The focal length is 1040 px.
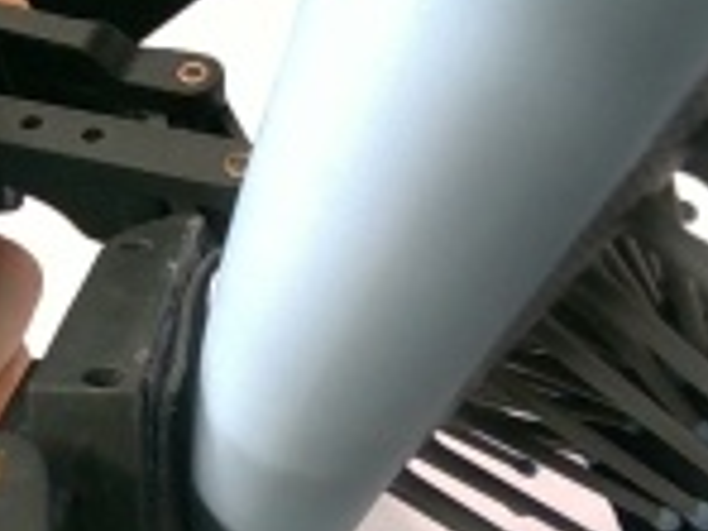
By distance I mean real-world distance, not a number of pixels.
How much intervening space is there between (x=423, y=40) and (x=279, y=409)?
0.031m

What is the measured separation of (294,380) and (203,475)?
0.050 ft

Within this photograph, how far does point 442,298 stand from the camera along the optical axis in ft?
0.222

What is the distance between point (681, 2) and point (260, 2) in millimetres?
435

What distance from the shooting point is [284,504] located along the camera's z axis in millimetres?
82

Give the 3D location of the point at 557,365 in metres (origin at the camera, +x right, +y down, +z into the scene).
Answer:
(0.016, 0.008, 0.085)

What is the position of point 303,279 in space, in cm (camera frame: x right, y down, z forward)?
(-0.3, 0.1, 6.9)

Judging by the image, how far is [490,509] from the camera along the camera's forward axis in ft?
0.711

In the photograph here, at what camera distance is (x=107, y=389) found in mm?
77

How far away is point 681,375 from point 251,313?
0.110 ft

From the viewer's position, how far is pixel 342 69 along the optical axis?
0.197 ft

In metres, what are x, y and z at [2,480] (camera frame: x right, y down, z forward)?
(-0.025, 0.015, 0.071)

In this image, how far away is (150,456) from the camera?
8.0 centimetres

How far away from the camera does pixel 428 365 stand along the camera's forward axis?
7.2cm

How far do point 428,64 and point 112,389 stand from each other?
36 mm

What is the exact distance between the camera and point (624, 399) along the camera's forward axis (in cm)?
8.1

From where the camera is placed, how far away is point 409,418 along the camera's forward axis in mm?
77

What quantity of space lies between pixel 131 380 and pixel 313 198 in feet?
0.075
